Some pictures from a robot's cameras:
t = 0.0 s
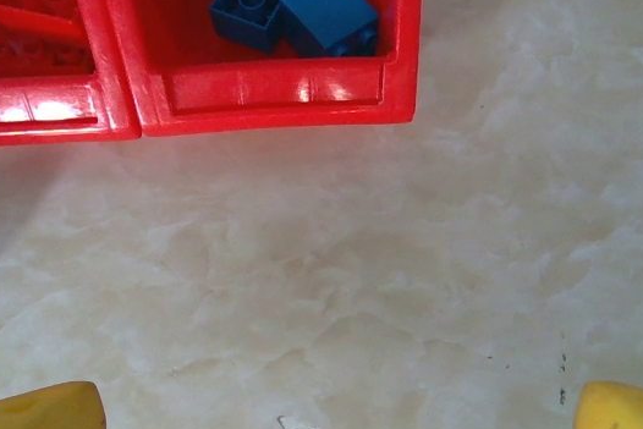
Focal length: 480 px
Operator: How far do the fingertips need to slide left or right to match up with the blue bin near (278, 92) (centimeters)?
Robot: Left: 2.5 centimetres.
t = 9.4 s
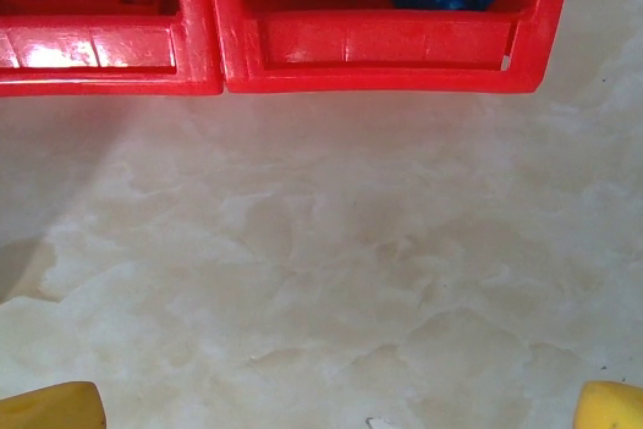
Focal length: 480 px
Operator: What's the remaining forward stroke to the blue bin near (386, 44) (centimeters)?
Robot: Around 11.6 centimetres.
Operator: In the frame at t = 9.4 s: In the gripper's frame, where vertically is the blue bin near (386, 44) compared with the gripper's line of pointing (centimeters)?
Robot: Up: 5.6 centimetres.
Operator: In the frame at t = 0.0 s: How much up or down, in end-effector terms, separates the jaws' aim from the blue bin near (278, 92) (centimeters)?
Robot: Up: 3.4 centimetres.
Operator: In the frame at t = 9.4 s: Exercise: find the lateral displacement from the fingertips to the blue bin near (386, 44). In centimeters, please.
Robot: Right: 1.8 centimetres.
